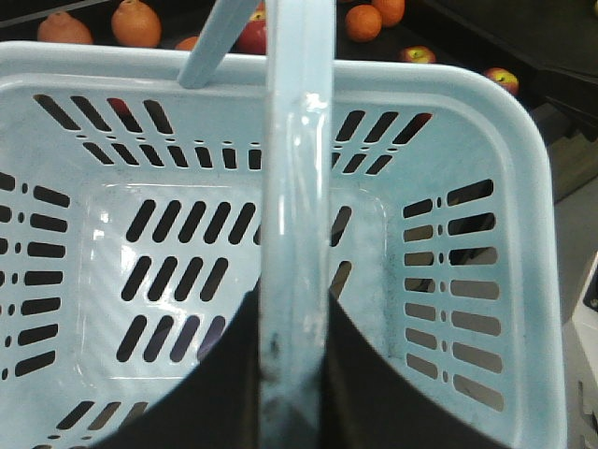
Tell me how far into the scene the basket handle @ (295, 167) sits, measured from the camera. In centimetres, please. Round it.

9 centimetres

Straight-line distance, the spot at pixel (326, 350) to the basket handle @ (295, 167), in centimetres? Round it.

4 centimetres

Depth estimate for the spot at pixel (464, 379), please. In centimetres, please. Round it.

25 centimetres

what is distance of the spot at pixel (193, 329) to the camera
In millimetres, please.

314 millimetres

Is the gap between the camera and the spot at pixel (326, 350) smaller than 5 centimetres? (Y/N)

N

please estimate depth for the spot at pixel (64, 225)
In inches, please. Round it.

12 inches

